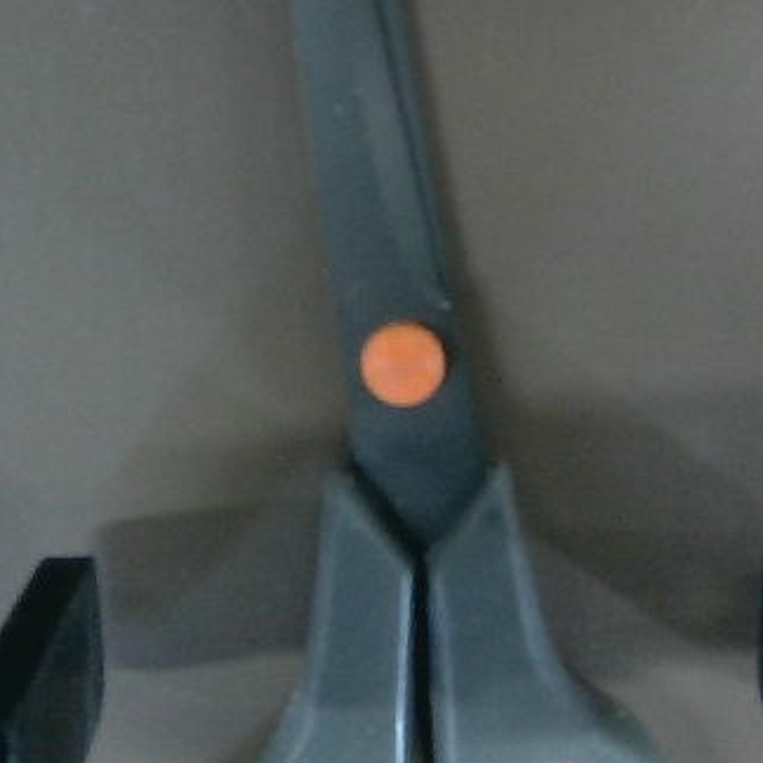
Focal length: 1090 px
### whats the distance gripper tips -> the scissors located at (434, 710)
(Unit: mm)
22 mm

